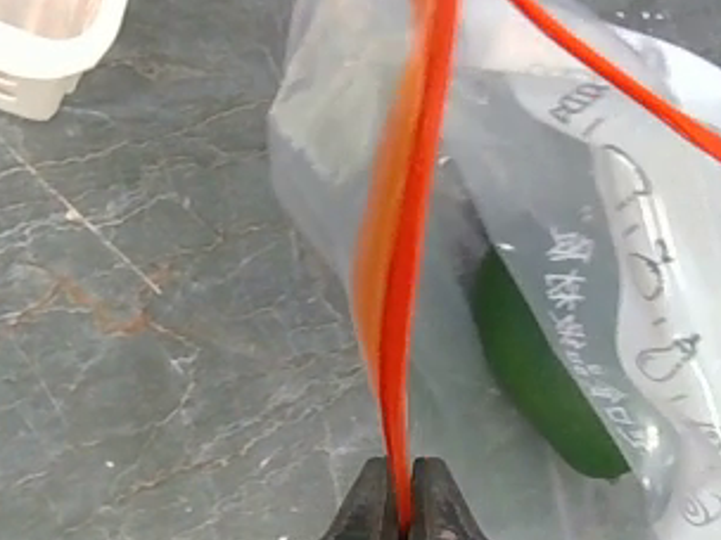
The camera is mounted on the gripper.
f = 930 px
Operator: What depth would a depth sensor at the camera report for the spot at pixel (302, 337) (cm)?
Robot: 32.1 centimetres
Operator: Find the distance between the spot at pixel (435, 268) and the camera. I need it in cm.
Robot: 34.4 centimetres
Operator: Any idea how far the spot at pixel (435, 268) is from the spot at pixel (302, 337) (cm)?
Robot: 5.8 centimetres
